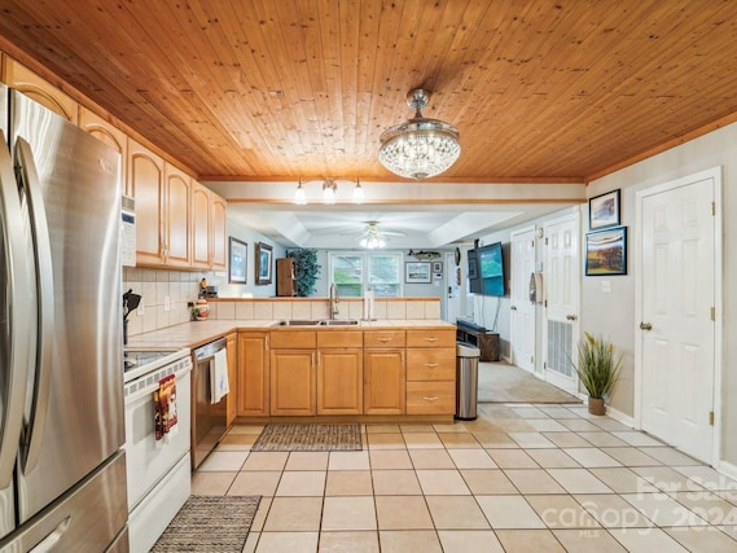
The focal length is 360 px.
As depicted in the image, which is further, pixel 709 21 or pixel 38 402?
pixel 709 21

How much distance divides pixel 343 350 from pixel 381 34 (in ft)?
7.70

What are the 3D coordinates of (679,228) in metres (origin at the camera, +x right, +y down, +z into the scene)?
(2.36, -0.37, 2.86)

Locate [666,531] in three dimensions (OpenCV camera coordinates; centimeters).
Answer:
(153, 132, 194)

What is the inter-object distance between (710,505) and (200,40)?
143 inches

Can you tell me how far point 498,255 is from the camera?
596 cm

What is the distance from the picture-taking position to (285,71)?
1856 mm

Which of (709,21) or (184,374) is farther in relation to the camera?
(184,374)

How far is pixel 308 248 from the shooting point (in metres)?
8.66

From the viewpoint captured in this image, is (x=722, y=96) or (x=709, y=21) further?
(x=722, y=96)

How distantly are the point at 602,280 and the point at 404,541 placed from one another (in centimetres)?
306

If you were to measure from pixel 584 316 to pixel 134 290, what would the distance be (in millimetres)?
4193

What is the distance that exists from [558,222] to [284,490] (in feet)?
13.2

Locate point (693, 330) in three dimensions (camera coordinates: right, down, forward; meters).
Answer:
(2.36, 0.40, 2.74)

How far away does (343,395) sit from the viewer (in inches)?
126

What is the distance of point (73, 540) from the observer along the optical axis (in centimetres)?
100

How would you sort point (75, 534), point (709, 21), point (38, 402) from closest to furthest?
point (38, 402) → point (75, 534) → point (709, 21)

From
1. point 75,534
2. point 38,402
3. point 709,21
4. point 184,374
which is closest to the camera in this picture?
point 38,402

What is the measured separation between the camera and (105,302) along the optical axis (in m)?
1.15

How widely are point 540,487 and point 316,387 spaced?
5.87 feet

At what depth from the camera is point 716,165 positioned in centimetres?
257

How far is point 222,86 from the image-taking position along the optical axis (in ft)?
6.49

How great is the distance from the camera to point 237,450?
8.98 feet
